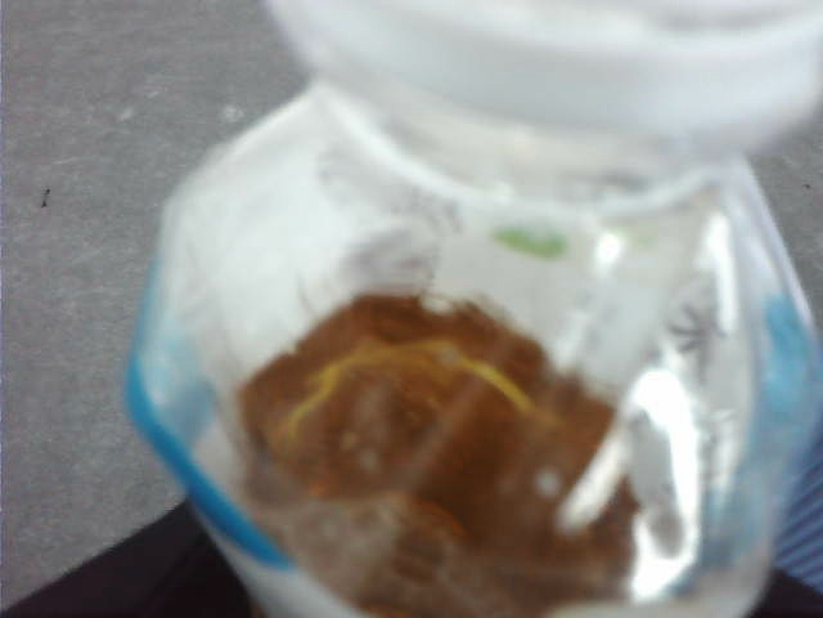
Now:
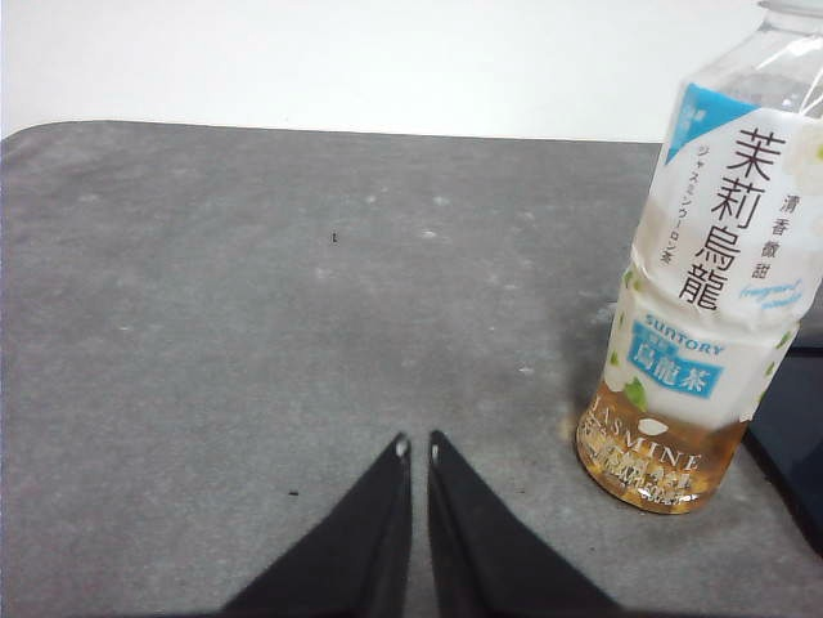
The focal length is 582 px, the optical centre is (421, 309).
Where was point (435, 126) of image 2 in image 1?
out of view
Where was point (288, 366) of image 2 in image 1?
out of view
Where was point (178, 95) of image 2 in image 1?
out of view
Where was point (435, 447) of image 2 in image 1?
on the gripper
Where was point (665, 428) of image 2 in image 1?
out of view
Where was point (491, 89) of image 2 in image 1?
out of view
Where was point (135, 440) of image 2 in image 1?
out of view
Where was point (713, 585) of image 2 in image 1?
out of view
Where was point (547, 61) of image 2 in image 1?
out of view
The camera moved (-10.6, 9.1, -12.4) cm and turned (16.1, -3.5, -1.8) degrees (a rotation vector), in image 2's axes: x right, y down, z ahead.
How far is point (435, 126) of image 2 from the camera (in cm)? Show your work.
Match in image 1: out of view, so can't triangulate
Estimated depth ≈ 69.8 cm
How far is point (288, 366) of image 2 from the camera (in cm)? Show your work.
Match in image 1: out of view, so can't triangulate
Estimated depth ≈ 32.9 cm
